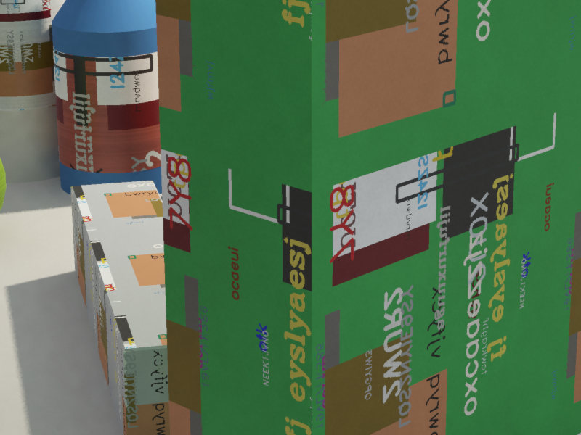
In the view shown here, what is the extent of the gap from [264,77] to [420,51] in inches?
1.68

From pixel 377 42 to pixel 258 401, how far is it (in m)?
0.099

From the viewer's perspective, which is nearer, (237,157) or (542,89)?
(237,157)

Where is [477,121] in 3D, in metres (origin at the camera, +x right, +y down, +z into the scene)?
(0.050, -0.026, 0.426)

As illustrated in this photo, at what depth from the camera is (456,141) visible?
16.58 inches

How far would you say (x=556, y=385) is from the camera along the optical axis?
1.593ft

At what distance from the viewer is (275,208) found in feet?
1.293

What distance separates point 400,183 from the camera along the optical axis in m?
0.408

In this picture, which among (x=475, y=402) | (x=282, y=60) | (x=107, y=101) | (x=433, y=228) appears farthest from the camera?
(x=107, y=101)

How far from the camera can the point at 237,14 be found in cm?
38.7

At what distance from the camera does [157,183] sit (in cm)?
83.6

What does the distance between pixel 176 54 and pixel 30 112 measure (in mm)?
456

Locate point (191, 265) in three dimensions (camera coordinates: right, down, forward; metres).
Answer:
(-0.026, 0.013, 0.422)

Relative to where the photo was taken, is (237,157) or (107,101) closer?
(237,157)

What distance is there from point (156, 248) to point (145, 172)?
19.4 cm

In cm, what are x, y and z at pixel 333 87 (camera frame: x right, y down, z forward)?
(1.0, -3.1, 38.1)

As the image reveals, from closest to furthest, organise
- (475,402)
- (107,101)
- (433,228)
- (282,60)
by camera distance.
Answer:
(282,60) < (433,228) < (475,402) < (107,101)

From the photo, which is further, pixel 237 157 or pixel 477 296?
pixel 477 296

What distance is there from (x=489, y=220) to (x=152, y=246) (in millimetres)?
229

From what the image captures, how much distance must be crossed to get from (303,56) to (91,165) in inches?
18.17

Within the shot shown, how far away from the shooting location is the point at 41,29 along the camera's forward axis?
2.751ft

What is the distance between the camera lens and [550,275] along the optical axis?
46.9 centimetres

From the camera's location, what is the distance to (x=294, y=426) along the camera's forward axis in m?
0.409
